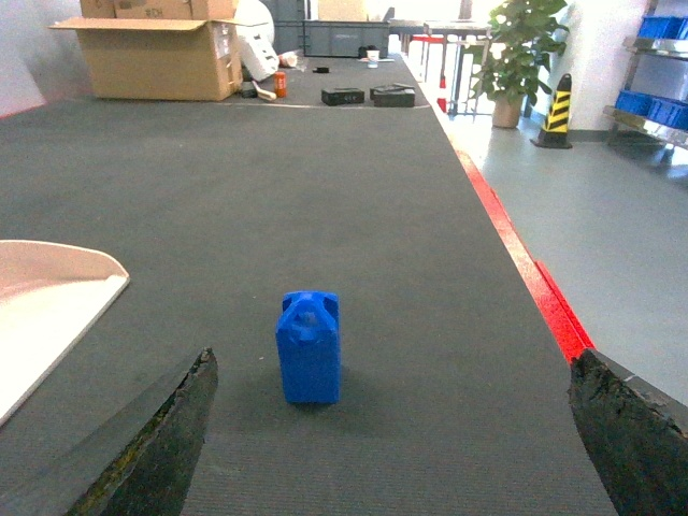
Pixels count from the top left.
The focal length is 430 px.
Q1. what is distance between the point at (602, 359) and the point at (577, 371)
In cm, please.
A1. 0.8 centimeters

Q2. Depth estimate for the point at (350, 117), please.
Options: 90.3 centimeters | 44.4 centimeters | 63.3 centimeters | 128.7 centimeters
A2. 128.7 centimeters

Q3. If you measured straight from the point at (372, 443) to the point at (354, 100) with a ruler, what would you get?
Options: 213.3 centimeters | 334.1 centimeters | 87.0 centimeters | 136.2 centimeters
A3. 136.2 centimeters

